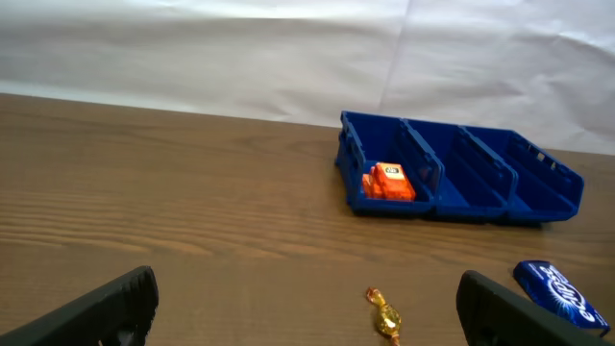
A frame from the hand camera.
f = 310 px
From the lens, the gold candy located at column 386, row 315 is about 27.0 cm away.
Looking through the camera, the tray located at column 480, row 208 is about 38.9 cm away.
Looking through the camera, the white backdrop located at column 289, row 58 is about 54.3 cm away.
In the real scene, the tray located at column 480, row 208 and the white backdrop located at column 289, row 58 are separated by 38.0 cm, point to point.
Of the spot at column 190, row 251 and the spot at column 288, row 157, the one with the larger depth is the spot at column 288, row 157.
In the depth comparison of the spot at column 52, row 144 and the spot at column 446, row 313, the closer one is the spot at column 446, row 313.
The picture puts the spot at column 408, row 326 at a depth of 27.4 cm.
